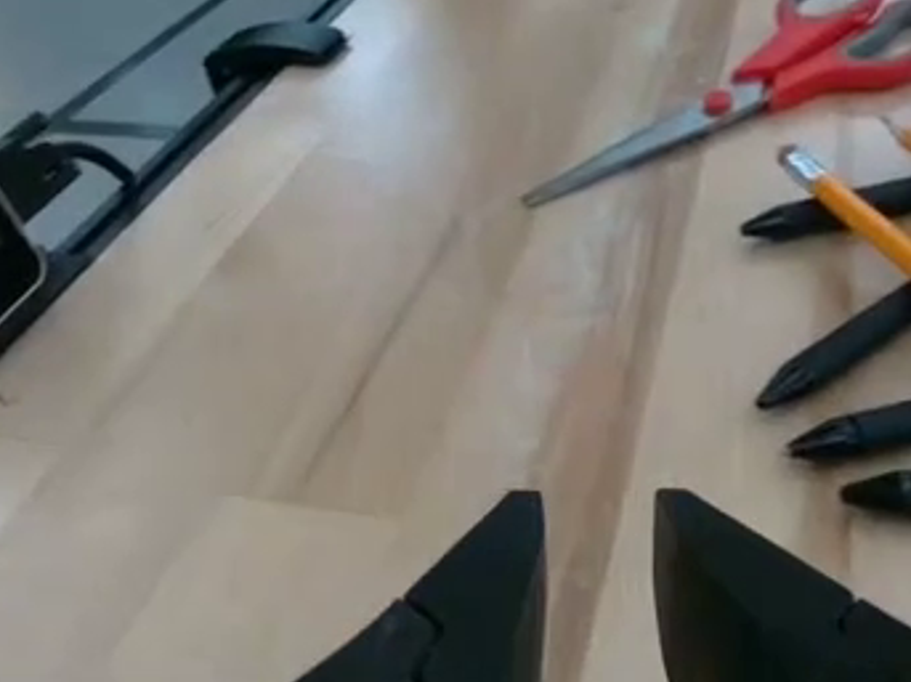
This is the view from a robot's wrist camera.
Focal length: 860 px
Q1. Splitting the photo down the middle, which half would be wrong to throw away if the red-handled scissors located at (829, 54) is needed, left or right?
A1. right

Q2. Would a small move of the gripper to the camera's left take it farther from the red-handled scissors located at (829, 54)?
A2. yes

